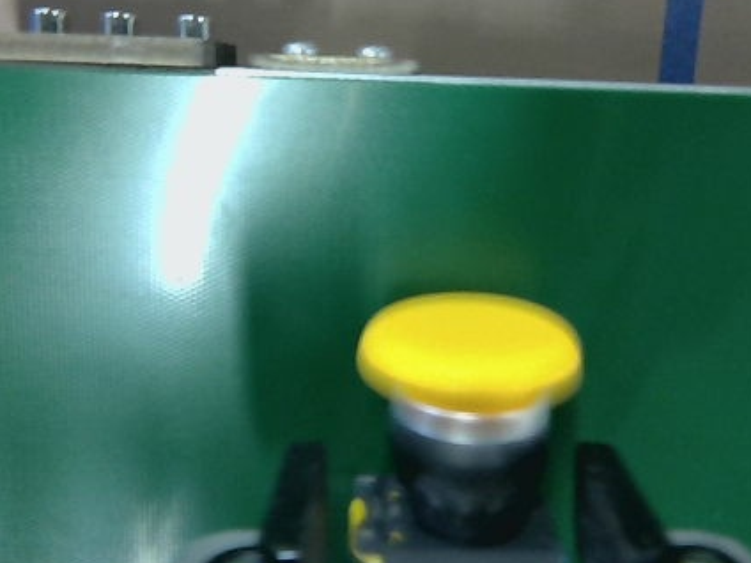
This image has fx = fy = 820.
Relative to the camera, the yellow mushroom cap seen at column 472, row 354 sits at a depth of 5.7 inches.
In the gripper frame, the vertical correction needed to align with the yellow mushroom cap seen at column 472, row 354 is 1.2 inches up.
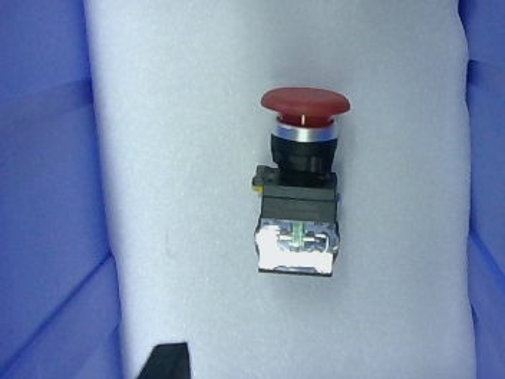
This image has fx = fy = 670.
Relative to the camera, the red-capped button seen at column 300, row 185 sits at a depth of 11.2 inches.
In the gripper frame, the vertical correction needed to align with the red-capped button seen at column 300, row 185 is 0.6 inches up.
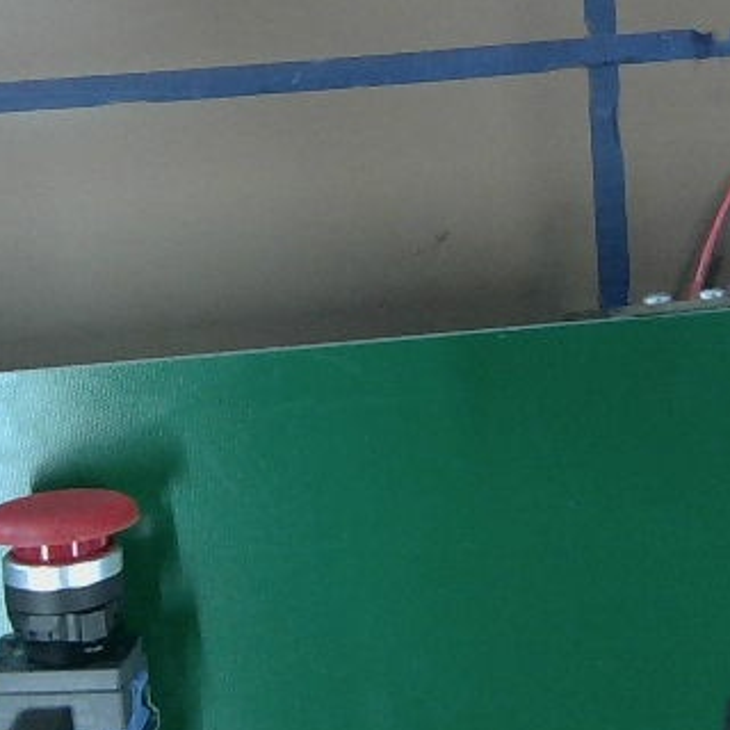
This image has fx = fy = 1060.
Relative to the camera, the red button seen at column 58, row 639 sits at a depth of 10.5 inches.
